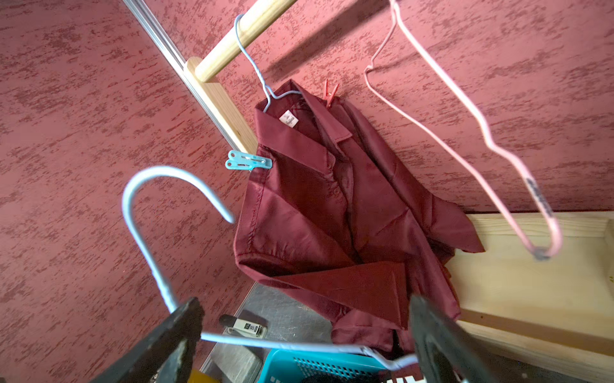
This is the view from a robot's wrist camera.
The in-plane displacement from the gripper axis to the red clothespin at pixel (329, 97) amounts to 1.9 inches right and 1.8 inches up.
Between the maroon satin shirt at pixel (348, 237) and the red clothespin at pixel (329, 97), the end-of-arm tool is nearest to the maroon satin shirt.
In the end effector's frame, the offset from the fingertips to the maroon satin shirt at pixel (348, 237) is 3.3 inches right, 7.0 inches down and 10.6 inches forward.
